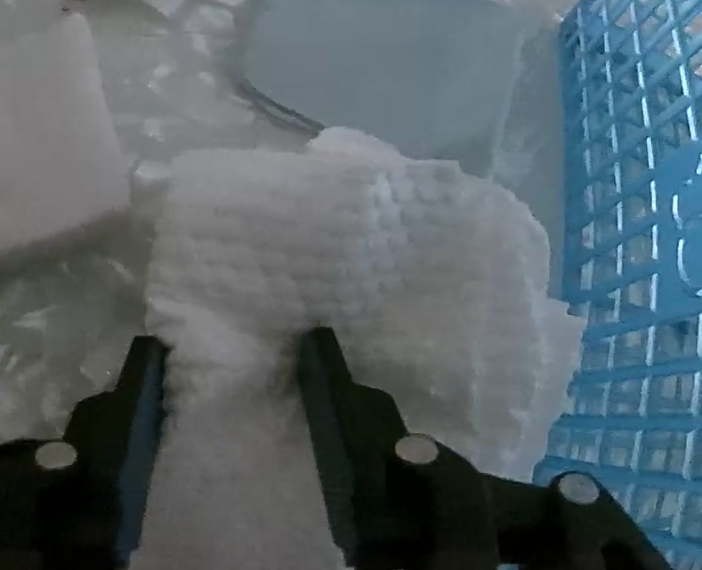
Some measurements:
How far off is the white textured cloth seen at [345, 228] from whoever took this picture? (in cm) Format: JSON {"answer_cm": 10.3}
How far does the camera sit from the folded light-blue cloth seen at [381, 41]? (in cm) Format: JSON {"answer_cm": 12.5}
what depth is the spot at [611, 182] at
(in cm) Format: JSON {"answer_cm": 13.9}
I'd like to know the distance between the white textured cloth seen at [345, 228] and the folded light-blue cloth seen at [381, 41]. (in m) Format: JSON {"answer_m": 0.054}
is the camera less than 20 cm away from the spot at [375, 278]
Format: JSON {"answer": true}
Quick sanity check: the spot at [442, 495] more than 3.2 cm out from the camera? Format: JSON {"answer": true}
